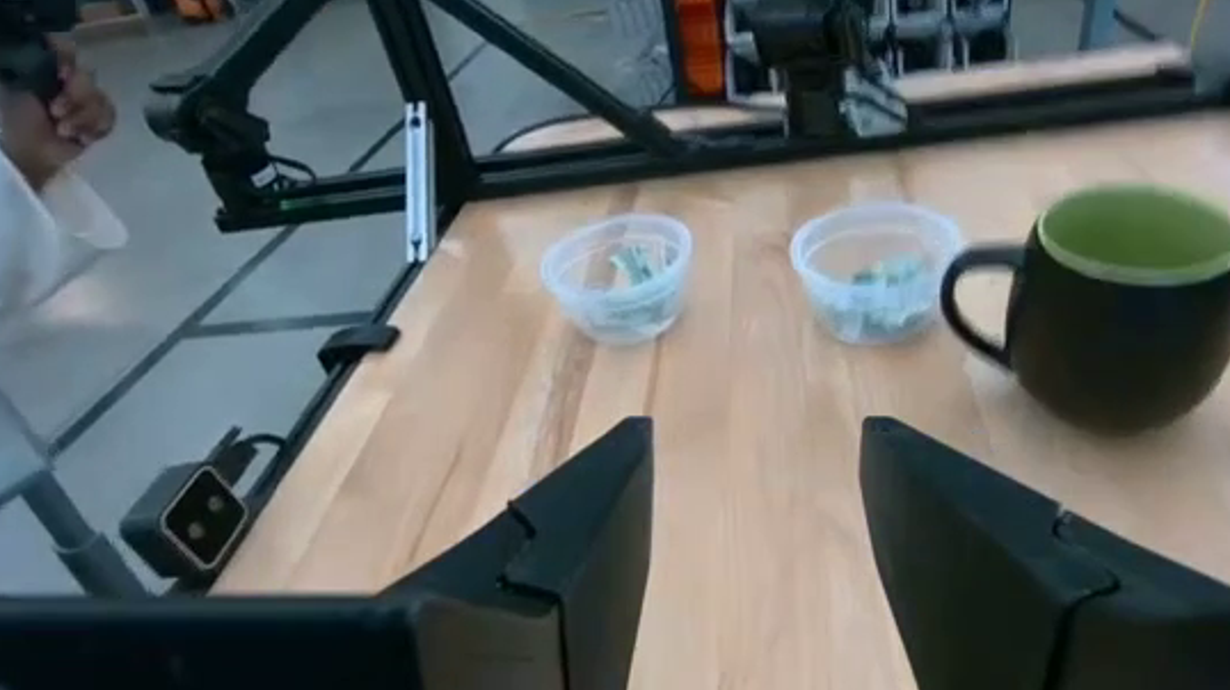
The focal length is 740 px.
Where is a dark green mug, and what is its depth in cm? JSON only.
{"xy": [1173, 279], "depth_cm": 30.9}
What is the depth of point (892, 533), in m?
0.09
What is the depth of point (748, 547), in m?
0.36
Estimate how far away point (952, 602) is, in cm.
7.7
